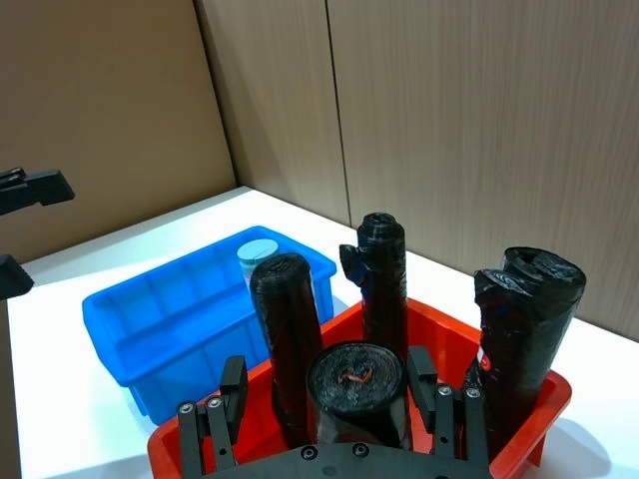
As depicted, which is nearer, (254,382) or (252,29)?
(254,382)

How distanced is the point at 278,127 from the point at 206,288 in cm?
36.2

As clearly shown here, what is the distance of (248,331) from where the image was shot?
38.9cm

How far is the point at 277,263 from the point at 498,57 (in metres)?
0.304

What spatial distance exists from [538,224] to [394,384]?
0.327 metres

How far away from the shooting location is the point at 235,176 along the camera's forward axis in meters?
0.967

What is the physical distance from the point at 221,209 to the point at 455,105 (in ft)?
1.809

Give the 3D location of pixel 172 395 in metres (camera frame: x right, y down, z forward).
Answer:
(-0.132, 0.142, 0.355)

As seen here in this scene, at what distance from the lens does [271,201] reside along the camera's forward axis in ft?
2.768

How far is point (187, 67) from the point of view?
2.708 feet

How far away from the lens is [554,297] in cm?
21.4

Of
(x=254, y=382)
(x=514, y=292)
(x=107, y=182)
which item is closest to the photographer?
(x=514, y=292)

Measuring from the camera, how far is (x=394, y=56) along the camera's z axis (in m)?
0.477

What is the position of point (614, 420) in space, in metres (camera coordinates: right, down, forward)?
(0.237, 0.145, 0.312)

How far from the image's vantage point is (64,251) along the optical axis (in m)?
0.761

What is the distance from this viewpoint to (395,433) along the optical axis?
0.166 meters

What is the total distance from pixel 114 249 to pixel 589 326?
0.747 meters

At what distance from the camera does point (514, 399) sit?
25.1cm

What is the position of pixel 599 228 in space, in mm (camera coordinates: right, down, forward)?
(265, -11, 367)

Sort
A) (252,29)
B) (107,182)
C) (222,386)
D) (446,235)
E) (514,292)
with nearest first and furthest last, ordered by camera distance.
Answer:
(222,386) → (514,292) → (446,235) → (252,29) → (107,182)

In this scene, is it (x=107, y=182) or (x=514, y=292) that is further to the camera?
(x=107, y=182)

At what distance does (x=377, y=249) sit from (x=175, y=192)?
694mm

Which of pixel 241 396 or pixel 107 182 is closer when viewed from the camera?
pixel 241 396
